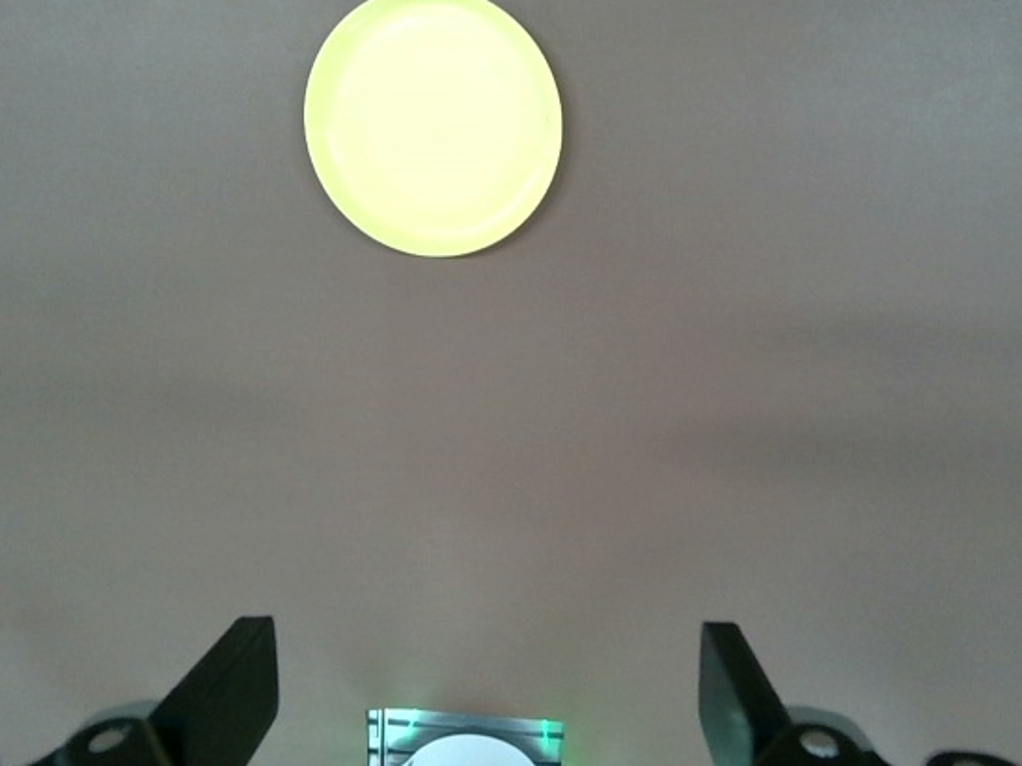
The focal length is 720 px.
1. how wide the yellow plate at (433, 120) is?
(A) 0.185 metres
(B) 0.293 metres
(A) 0.185 metres
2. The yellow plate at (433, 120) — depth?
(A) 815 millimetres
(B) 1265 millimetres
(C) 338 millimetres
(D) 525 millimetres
(D) 525 millimetres
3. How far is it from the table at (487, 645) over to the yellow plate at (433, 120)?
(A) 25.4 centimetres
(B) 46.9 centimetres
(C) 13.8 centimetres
(B) 46.9 centimetres
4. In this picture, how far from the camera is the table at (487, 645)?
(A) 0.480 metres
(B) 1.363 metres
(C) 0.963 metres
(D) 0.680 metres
(D) 0.680 metres
